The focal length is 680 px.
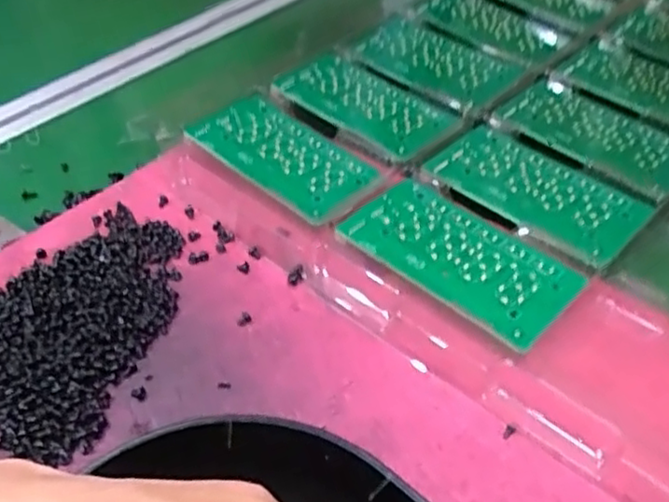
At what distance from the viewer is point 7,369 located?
28.3 cm

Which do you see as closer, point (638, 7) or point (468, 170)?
point (468, 170)

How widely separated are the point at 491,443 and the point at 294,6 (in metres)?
0.397

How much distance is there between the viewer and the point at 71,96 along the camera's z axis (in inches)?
18.00

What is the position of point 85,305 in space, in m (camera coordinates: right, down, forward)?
(-0.115, 0.025, 0.308)

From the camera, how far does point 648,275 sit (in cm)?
32.7

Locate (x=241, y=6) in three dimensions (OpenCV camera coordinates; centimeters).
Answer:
(-7.5, -19.7, 54.8)

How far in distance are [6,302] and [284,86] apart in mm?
210

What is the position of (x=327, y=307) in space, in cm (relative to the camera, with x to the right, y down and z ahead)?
(-0.3, 2.6, 31.3)

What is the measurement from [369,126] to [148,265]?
15.3 centimetres

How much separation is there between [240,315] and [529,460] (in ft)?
0.444

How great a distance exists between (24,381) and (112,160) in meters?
0.170

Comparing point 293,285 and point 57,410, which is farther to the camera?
point 293,285

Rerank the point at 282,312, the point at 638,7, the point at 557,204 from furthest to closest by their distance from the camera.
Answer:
1. the point at 638,7
2. the point at 557,204
3. the point at 282,312

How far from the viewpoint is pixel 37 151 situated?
0.405 meters

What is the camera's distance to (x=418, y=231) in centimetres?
33.8

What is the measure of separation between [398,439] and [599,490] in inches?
2.88

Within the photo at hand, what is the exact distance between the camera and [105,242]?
0.336m

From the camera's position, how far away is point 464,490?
0.842 ft

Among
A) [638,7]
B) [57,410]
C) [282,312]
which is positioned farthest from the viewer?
[638,7]

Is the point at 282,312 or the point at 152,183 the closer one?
the point at 282,312

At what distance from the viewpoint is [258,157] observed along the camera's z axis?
0.376 m

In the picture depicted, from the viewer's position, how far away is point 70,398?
10.88 inches
